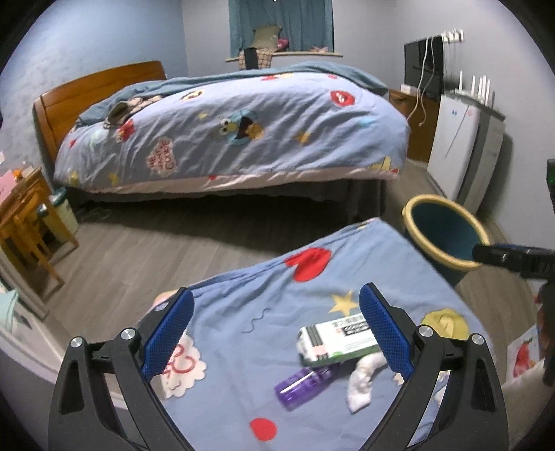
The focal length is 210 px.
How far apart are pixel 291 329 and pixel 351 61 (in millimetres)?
3139

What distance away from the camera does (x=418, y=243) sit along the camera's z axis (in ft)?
1.249

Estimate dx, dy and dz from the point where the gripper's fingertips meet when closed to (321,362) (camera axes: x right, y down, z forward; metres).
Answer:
(0.053, 0.126, 0.088)

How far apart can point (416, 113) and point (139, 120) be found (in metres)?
1.612

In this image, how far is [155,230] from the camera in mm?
848

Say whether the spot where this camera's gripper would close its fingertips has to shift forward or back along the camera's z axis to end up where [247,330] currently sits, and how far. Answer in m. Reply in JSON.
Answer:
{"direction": "forward", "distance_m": 0.167}

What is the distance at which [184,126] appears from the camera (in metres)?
0.633

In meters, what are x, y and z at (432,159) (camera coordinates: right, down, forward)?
(0.936, -0.425, 0.994)

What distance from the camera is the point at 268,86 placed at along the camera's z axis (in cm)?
57.4

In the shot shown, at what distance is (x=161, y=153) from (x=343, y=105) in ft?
2.115

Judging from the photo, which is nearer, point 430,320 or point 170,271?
point 430,320

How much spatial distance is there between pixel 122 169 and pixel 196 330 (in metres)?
0.850

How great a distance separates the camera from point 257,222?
84.7 cm

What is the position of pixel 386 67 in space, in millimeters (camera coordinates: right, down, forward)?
(1467, -2176, 1979)

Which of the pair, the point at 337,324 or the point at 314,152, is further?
the point at 314,152

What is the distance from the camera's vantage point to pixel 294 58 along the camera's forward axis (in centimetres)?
224.4

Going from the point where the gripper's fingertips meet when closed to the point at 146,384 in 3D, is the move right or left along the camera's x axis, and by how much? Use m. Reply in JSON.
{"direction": "left", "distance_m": 0.040}

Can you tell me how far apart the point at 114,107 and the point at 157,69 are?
192.9 centimetres

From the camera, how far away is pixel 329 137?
520 millimetres

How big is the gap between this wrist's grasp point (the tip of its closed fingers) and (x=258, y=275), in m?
0.235

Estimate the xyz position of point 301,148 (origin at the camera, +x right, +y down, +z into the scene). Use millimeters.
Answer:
(67, -225, 563)

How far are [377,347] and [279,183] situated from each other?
490 millimetres

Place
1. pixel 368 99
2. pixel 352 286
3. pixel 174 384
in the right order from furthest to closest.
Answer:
pixel 368 99 → pixel 352 286 → pixel 174 384

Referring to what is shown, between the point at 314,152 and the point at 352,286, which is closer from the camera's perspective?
the point at 352,286

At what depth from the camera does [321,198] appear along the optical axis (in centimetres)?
66.5

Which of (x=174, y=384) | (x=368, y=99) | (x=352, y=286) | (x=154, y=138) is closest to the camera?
(x=174, y=384)

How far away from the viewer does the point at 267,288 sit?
0.346 metres
